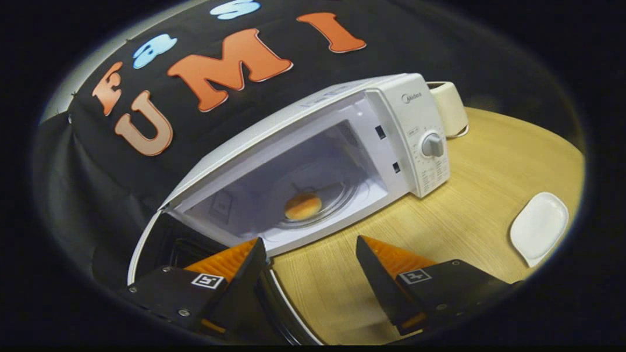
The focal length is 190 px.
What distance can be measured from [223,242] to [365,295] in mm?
245

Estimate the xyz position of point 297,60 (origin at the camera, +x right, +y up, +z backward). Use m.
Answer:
(-0.048, 0.433, -0.512)

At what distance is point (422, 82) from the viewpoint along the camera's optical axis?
0.176 meters

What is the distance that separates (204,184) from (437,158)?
1.061ft

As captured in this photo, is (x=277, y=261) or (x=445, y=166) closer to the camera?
(x=445, y=166)

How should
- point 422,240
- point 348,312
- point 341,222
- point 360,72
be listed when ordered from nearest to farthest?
point 348,312, point 422,240, point 341,222, point 360,72

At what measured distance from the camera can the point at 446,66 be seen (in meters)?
0.584

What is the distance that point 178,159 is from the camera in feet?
1.939

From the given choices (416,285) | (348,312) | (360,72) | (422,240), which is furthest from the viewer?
(360,72)

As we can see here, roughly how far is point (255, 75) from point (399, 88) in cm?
50.8

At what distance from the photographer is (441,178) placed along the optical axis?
0.848ft

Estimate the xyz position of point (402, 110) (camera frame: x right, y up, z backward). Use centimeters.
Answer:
(10.2, 8.4, -18.8)

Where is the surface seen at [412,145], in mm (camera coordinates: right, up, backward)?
(126, 44, -215)

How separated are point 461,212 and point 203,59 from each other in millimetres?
810

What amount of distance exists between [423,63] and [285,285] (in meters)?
0.976

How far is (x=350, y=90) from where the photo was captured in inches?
7.92

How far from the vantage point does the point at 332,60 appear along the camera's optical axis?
532 mm

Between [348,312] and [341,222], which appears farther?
[341,222]

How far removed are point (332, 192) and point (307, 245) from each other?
126mm

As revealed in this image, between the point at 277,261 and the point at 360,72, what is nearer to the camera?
the point at 277,261

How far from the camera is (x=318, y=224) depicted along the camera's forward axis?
1.035ft

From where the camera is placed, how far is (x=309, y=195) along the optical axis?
39.5 cm

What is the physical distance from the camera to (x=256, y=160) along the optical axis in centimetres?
21.2
